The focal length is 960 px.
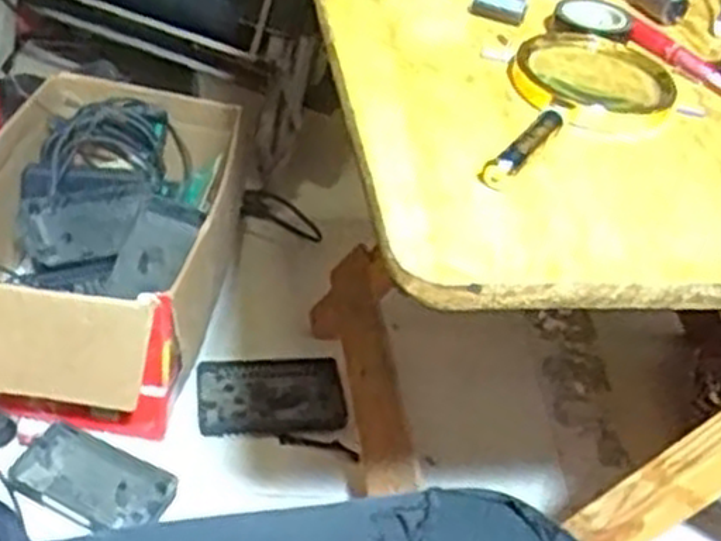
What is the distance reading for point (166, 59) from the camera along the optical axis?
1.34 m

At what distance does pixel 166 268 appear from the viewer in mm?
1023

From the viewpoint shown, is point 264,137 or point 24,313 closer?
point 24,313

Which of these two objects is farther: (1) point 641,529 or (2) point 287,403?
(2) point 287,403

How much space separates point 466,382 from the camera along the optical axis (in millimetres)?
1139

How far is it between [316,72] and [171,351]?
0.43 meters

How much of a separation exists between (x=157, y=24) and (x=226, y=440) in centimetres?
53.6

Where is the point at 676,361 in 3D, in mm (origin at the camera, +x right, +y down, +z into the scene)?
(363, 103, 1127)

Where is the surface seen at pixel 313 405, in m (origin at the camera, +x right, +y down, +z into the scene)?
(-0.052, 0.145, 1.052)

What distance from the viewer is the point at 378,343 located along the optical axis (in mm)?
997

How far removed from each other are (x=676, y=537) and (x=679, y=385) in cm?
18.8

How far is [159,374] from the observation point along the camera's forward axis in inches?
36.93

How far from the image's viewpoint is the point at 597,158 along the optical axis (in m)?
0.49

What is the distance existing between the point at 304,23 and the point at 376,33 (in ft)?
1.80

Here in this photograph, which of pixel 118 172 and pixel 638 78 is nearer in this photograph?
pixel 638 78

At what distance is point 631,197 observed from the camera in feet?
1.53

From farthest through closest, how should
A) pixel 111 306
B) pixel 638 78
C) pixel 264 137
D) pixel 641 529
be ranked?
pixel 264 137
pixel 111 306
pixel 641 529
pixel 638 78

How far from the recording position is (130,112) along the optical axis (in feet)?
3.73

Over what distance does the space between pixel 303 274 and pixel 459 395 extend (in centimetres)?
27.1

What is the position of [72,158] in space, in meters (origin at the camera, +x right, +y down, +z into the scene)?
(-0.340, -0.132, 1.112)

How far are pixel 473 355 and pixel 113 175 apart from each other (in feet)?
1.55

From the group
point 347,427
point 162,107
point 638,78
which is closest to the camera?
point 638,78

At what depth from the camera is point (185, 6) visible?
1170 millimetres
